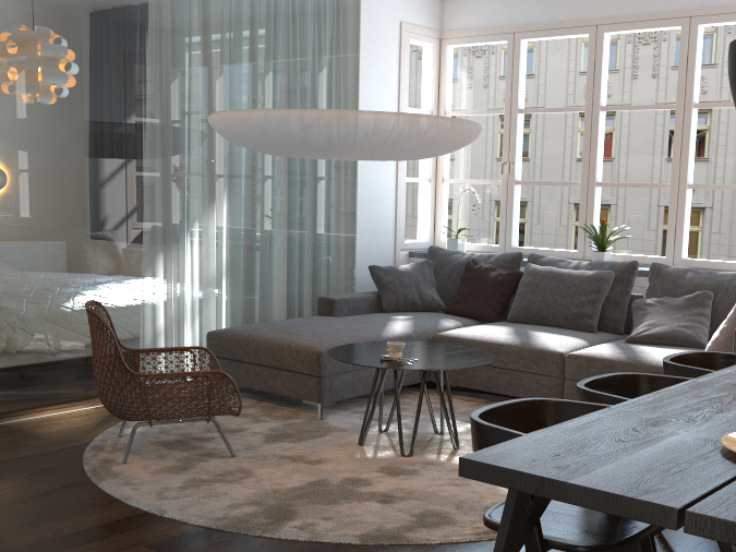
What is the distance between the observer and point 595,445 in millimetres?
2318

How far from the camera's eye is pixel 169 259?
593 centimetres

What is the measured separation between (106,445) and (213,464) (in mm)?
630

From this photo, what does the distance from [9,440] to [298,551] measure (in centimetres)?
212

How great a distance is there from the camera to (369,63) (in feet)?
23.4

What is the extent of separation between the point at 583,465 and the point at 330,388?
3326 millimetres

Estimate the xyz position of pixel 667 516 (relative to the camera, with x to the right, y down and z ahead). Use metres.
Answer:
(0.60, 0.48, 1.86)

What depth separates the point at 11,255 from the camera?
17.0 feet

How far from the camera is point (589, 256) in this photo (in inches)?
274

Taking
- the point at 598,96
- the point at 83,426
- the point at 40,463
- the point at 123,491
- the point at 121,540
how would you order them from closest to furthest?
the point at 121,540
the point at 123,491
the point at 40,463
the point at 83,426
the point at 598,96

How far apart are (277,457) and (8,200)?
1.98 m

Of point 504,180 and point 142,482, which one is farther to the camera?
point 504,180

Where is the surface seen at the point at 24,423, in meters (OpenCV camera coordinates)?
(-1.82, 0.79, 5.19)

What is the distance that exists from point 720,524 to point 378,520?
2066 millimetres

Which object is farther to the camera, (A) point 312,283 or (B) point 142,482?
(A) point 312,283

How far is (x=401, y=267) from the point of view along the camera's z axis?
6.94m

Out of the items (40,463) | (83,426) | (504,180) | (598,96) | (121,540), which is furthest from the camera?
(504,180)

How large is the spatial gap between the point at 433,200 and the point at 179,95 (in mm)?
2580

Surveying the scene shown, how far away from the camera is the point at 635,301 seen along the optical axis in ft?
19.3

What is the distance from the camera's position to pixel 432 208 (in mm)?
7831

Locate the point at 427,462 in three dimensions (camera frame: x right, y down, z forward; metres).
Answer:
(0.29, 0.89, 4.54)

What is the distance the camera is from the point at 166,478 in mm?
4225

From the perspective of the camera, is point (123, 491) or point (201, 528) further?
point (123, 491)
